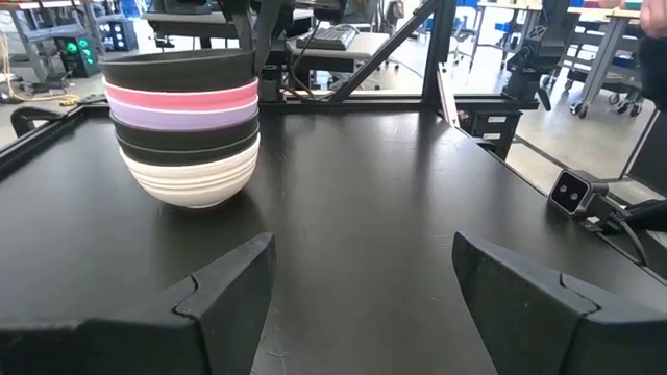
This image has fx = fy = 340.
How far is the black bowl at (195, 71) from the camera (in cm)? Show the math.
Actual size ≈ 13.2 cm
Opposite edges: (104, 74), (252, 68)
Size in pixels = sqrt((252 - 104)^2 + (74 - 68)^2) = 148 px
Depth = focal length * actual size / size in pixels = 340 * 13.2 / 148 = 30.3 cm
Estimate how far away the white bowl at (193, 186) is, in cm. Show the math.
Actual size ≈ 11.6 cm
Opposite edges: (137, 180), (252, 171)
Size in pixels = sqrt((252 - 137)^2 + (180 - 171)^2) = 115 px
Depth = focal length * actual size / size in pixels = 340 * 11.6 / 115 = 34.3 cm
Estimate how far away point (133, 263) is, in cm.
31.4
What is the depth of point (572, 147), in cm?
296.5
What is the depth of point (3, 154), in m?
0.47
